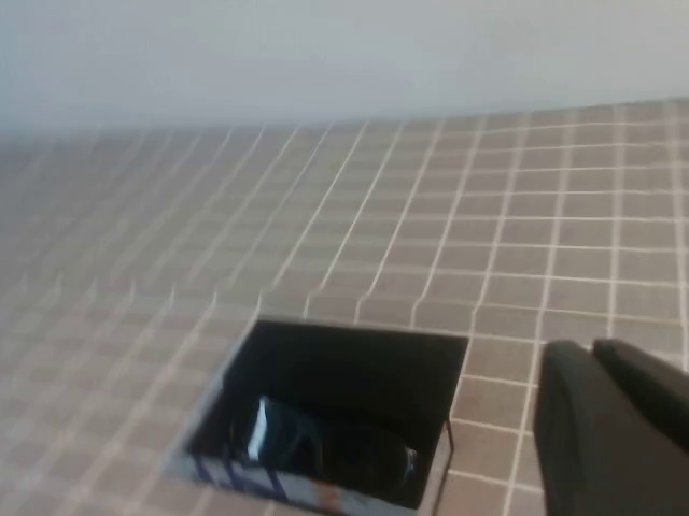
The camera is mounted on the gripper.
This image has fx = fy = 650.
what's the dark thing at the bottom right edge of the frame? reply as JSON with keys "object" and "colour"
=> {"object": "gripper finger", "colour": "dark grey"}
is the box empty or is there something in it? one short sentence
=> It's not empty; there's at least one dark item inside.
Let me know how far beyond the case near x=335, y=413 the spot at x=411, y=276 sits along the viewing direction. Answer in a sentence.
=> Relative to the case near x=335, y=413, the spot at x=411, y=276 is further back by 5.5 inches.
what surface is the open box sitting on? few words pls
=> a brownish-grey surface with a light grid
